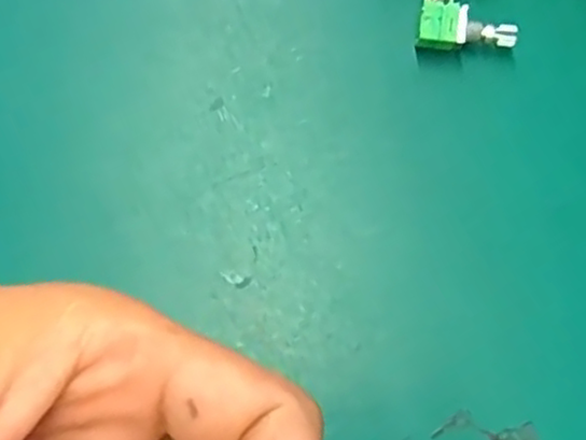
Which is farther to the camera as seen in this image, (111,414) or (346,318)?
(346,318)

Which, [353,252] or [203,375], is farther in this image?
[353,252]

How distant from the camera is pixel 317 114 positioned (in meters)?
0.21

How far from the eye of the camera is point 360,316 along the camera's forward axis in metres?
0.20

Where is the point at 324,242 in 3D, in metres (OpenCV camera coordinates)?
(0.009, 0.006, 0.201)

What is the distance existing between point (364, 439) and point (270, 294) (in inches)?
1.75

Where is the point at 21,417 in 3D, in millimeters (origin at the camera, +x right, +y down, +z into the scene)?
(-49, 36, 131)

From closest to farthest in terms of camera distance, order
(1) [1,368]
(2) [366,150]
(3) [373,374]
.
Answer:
(1) [1,368]
(3) [373,374]
(2) [366,150]

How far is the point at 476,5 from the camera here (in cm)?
22.2

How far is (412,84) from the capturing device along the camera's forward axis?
219 millimetres

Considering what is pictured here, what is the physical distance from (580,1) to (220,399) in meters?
0.17

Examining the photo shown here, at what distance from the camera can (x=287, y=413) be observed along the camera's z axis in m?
0.14

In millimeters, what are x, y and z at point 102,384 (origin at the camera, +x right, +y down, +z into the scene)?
(-36, 31, 137)

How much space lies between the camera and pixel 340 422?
0.608ft

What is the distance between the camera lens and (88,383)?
0.449 feet

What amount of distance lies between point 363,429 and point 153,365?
0.226ft

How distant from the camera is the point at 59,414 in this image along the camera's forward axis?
140 millimetres

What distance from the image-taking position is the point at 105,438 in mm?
142

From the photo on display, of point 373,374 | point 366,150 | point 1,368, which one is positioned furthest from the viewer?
point 366,150

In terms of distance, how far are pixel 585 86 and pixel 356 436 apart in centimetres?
12.3

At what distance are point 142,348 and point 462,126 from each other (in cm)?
12.2

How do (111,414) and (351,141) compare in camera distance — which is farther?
(351,141)

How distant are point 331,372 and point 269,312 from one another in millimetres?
23
